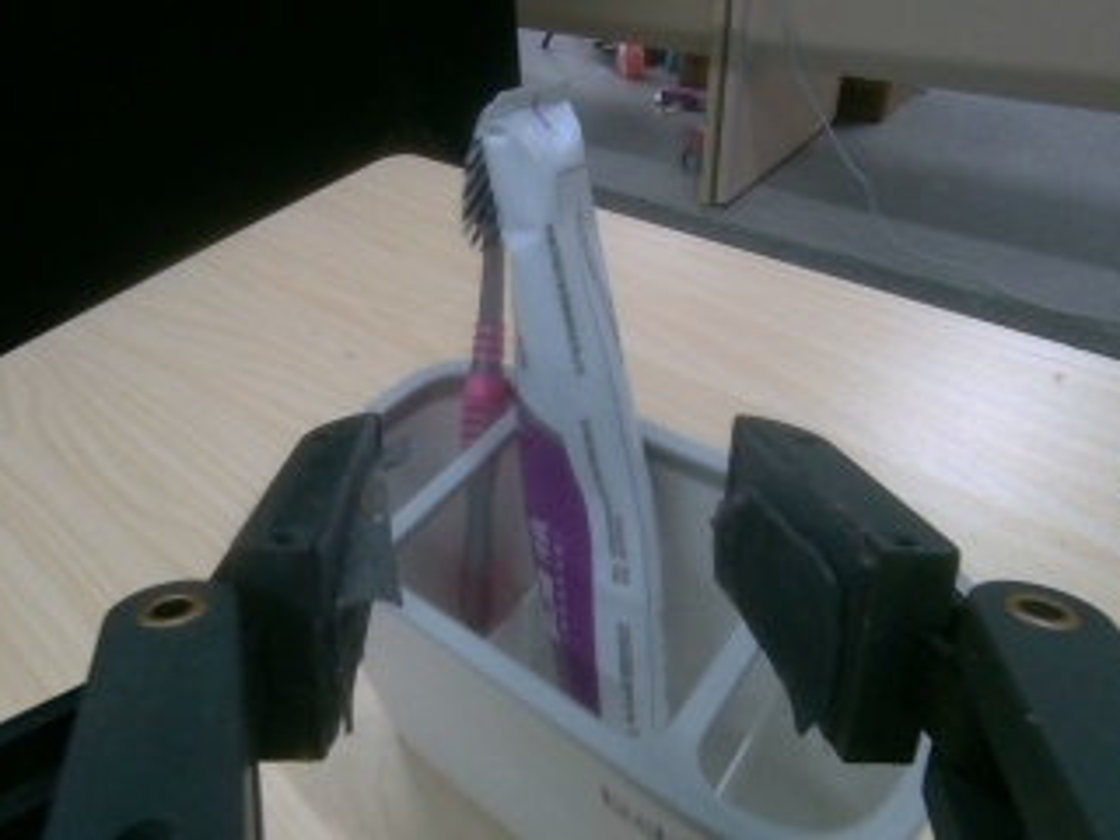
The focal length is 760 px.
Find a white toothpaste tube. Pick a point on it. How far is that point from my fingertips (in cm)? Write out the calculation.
Where the fingertips would meet: at (545, 464), depth ≈ 11.2 cm
White toothpaste tube: at (586, 481), depth ≈ 18.0 cm
Forward = object depth - fingertip depth = 18.0 - 11.2 = 6.8 cm
Right of the fingertips ≈ 1.5 cm
Down from the fingertips ≈ 0.8 cm
Distance = √(forward² + right² + down²) = √(6.8² + 1.5² + 0.8²) = 7.0 cm
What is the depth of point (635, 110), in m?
2.136
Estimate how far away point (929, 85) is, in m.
1.334
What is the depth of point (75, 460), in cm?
38.3
